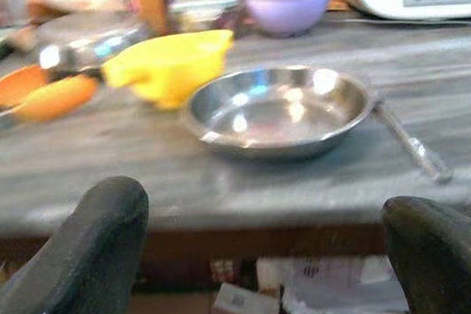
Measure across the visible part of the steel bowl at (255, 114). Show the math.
Physical span: about 15.5 cm
Opposite edges: (184, 120), (372, 106)
Apparent span = sqrt((372 - 184)^2 + (120 - 106)^2) = 189 px
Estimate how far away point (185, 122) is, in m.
0.30
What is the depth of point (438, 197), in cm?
24.6
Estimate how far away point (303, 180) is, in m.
0.27
